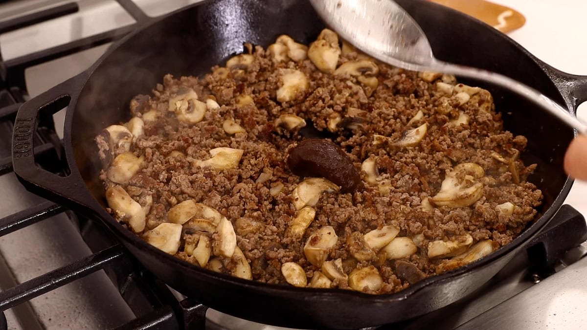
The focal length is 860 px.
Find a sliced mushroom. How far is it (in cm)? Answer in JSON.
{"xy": [192, 212], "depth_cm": 52.4}
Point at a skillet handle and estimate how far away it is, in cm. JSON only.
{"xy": [26, 146], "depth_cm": 49.0}
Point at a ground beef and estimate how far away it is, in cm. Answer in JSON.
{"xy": [357, 142], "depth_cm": 58.8}
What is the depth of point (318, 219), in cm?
53.2
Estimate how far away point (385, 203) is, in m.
0.534
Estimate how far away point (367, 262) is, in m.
0.503
